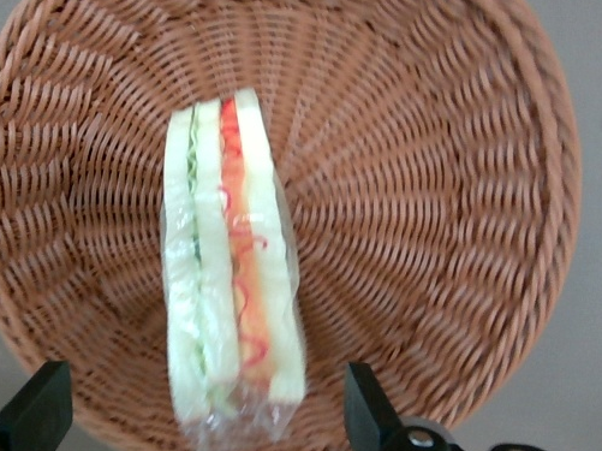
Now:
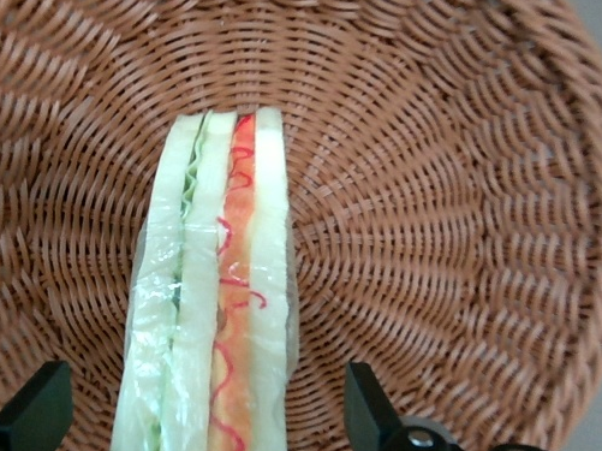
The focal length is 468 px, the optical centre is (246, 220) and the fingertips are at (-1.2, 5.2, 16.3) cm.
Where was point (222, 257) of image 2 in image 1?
[227, 216]
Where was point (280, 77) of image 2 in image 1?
[250, 61]
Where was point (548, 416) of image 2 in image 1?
[530, 296]
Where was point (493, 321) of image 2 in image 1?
[478, 229]
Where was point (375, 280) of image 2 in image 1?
[367, 216]
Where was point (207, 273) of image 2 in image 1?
[217, 229]
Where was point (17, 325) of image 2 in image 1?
[82, 311]
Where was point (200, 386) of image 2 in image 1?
[226, 311]
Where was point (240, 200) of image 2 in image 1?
[233, 169]
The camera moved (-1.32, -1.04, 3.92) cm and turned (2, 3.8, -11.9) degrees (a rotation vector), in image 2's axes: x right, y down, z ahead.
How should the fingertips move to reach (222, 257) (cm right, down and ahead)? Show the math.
Match in image 1: (227, 216)
Lens distortion: small
Without the rotation = (227, 216) rotated by (-2, -3.8, 11.9) degrees = (196, 225)
Parallax in y = 225 - 257 = -32 px
Pixels from centre = 225 - 220 = 5 px
Depth = (focal length * move down - pixels from centre * move ahead) / parallax = (468 * (-1.04) - 5 * 3.92) / (-32) = (-486.72 - 19.6) / (-32) = -506.32 / (-32) = 15.8 cm
Right of the camera = (x - centre x) * depth / focal length = (222 - 246) * 15.8 / 468 = -0.8 cm
Down from the camera = (y - centre y) * depth / focal length = (257 - 220) * 15.8 / 468 = 1.2 cm
From the fingertips = (right, down, depth) - fingertips = (-0.8, 1.2, 15.8) - (-1.2, 5.2, 16.3) = (0.4, -4.0, -0.5) cm
Would the fingertips close on that exact spot? no
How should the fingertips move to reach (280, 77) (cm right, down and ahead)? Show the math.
Match in image 1: (250, 61)
Lens distortion: small
Without the rotation = (250, 61) rotated by (-2, -3.8, 11.9) degrees = (250, 80)
Parallax in x = 250 - 280 = -30 px
Pixels from centre = 250 - 246 = 4 px
Depth = (focal length * move right - pixels from centre * move ahead) / parallax = (468 * (-1.32) - 4 * 3.92) / (-30) = (-617.76 - 15.68) / (-30) = -633.44 / (-30) = 21.1 cm
Right of the camera = (x - centre x) * depth / focal length = (280 - 246) * 21.1 / 468 = 1.5 cm
Down from the camera = (y - centre y) * depth / focal length = (77 - 220) * 21.1 / 468 = -6.4 cm
From the fingertips = (right, down, depth) - fingertips = (1.5, -6.4, 21.1) - (-1.2, 5.2, 16.3) = (2.7, -11.6, 4.8) cm
Would the fingertips close on that exact spot? no
